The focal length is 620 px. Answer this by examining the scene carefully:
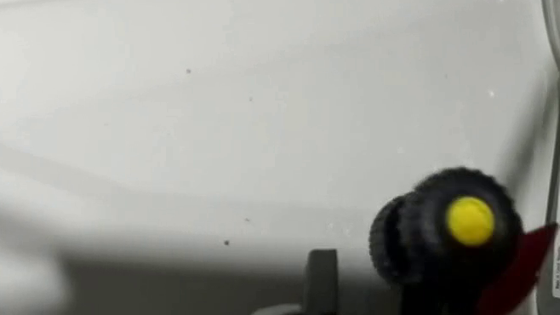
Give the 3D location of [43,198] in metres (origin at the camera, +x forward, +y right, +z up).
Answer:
(0.149, -0.053, -0.010)

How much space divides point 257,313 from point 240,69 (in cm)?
6.9

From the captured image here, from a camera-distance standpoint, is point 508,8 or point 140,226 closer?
point 140,226

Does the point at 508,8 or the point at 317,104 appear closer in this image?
the point at 317,104

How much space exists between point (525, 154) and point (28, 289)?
200 mm

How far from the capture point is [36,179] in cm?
14.9

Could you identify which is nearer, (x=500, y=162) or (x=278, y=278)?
(x=278, y=278)

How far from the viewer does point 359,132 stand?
20.6cm

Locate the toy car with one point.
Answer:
(461,268)

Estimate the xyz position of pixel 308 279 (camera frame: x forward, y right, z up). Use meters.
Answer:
(0.141, 0.007, -0.028)

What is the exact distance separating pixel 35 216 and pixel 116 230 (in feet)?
0.061

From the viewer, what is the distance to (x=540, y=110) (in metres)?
0.266

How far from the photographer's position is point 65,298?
15.0 cm

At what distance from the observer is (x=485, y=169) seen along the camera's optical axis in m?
0.242

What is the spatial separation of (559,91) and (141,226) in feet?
0.663

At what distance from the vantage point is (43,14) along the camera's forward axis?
0.156 m

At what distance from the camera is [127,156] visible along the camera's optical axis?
16.1 centimetres

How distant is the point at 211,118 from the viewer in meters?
0.175
